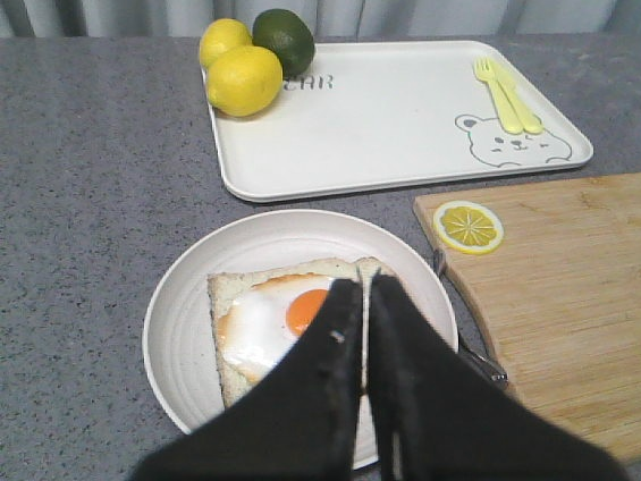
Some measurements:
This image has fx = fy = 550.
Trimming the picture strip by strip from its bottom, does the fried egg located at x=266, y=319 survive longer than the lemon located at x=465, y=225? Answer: no
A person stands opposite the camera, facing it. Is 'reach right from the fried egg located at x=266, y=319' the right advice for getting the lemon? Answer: no
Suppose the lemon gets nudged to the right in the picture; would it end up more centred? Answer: no
